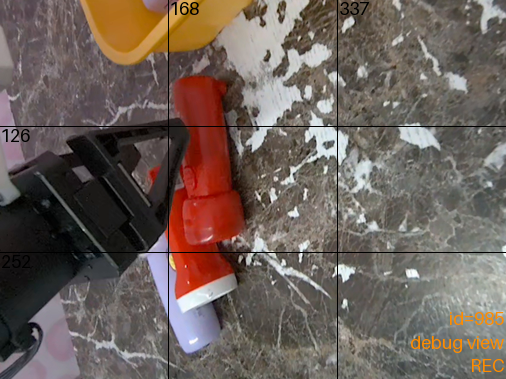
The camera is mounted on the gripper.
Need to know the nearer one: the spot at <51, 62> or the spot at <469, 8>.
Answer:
The spot at <469, 8>.
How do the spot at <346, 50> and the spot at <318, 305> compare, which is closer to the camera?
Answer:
The spot at <346, 50>.
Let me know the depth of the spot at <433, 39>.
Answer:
About 21.0 cm.
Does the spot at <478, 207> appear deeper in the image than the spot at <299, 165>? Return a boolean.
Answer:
False
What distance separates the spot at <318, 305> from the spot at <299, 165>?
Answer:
About 8.8 cm.
